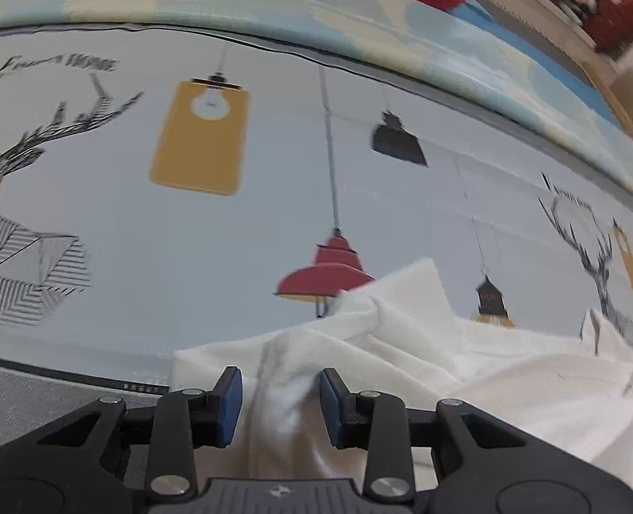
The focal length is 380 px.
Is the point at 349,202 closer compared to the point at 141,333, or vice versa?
the point at 141,333

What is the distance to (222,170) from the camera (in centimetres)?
24.1

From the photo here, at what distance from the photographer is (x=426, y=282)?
0.759 feet

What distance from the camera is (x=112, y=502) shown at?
0.046m

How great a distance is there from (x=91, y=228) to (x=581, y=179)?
2.069 feet

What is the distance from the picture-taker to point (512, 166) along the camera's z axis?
0.390 meters

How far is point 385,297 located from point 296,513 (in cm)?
16.4

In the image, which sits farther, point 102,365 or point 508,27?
point 508,27

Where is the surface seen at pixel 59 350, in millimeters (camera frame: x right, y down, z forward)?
(-131, 46, 156)

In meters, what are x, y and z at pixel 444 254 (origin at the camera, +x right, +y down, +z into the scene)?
(0.098, -0.003, 0.277)

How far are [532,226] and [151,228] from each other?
35.3cm

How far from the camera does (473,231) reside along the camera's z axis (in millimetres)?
305

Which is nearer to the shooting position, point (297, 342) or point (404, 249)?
point (297, 342)

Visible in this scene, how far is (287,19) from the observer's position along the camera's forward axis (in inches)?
14.02

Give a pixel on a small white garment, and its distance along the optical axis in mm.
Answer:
[469, 368], 212 mm

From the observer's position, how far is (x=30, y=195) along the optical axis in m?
0.185

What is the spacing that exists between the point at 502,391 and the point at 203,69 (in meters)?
0.327

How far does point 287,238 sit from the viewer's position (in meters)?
0.234
